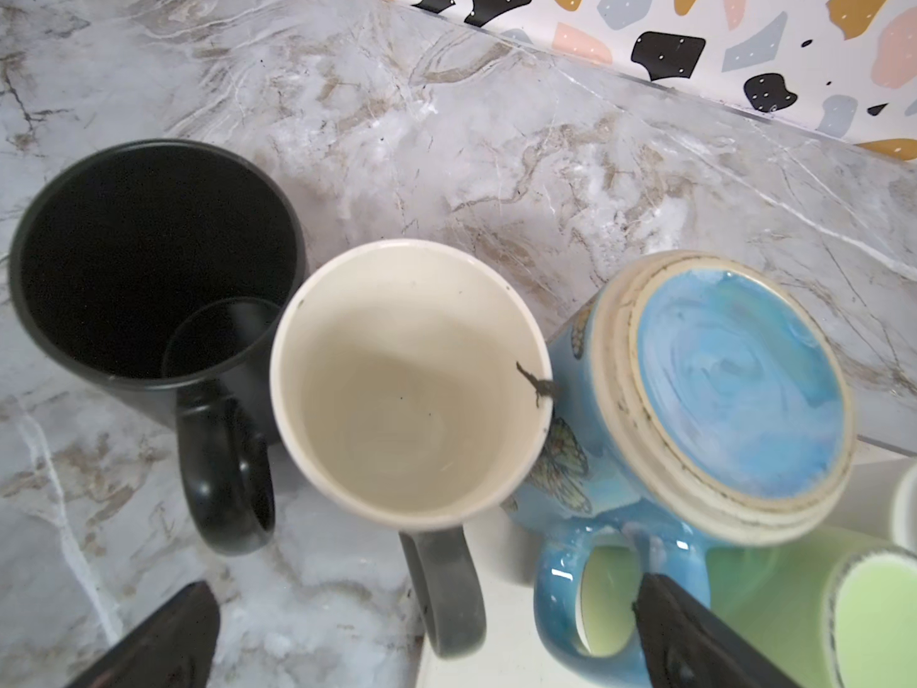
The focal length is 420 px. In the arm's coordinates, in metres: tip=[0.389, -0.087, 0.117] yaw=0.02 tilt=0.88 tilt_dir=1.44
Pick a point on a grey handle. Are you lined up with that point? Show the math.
Grey handle: at (446, 593)
Where the gripper would land if lowered vertically: (416, 592)
Error right in the picture ≈ 0.008 m
Error up in the picture ≈ 0.000 m
Picture right, in the arm's axes = (cos(yaw), sin(yaw)) = (cos(0.02), sin(0.02)) = (1.000, 0.020)
Picture up, in the arm's axes = (-sin(yaw), cos(yaw)) = (-0.020, 1.000)
Move = error right × picture right + error up × picture up = 0.008 × (1.000, 0.020) + 0.000 × (-0.020, 1.000) = (0.008, 0.000) m
Target = tip + move = (0.389, -0.087) + (0.008, 0.000) = (0.397, -0.087) m
Length of the move = √(0.008² + 0.000²) = 0.008 m
Lined up (within 0.02 m)? 0.008 < 0.02, so yes
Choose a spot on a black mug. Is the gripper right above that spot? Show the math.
Black mug: at (152, 255)
Where the gripper would land if lowered vertically: (416, 592)
Error right in the picture ≈ -0.099 m
Error up in the picture ≈ 0.107 m
Picture right, in the arm's axes = (cos(yaw), sin(yaw)) = (cos(0.02), sin(0.02)) = (1.000, 0.020)
Picture up, in the arm's axes = (-sin(yaw), cos(yaw)) = (-0.020, 1.000)
Move = error right × picture right + error up × picture up = -0.099 × (1.000, 0.020) + 0.107 × (-0.020, 1.000) = (-0.101, 0.105) m
Target = tip + move = (0.389, -0.087) + (-0.101, 0.105) = (0.288, 0.018) m
Length of the move = √((-0.101)² + 0.105²) = 0.146 m
Lined up (within 0.02 m)? 0.146 ≥ 0.02, so no
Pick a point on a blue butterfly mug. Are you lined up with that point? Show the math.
Blue butterfly mug: at (735, 387)
Where the gripper would land if lowered vertically: (416, 592)
Error right in the picture ≈ 0.083 m
Error up in the picture ≈ 0.047 m
Picture right, in the arm's axes = (cos(yaw), sin(yaw)) = (cos(0.02), sin(0.02)) = (1.000, 0.020)
Picture up, in the arm's axes = (-sin(yaw), cos(yaw)) = (-0.020, 1.000)
Move = error right × picture right + error up × picture up = 0.083 × (1.000, 0.020) + 0.047 × (-0.020, 1.000) = (0.082, 0.049) m
Target = tip + move = (0.389, -0.087) + (0.082, 0.049) = (0.471, -0.038) m
Length of the move = √(0.082² + 0.049²) = 0.096 m
Lined up (within 0.02 m)? 0.096 ≥ 0.02, so no
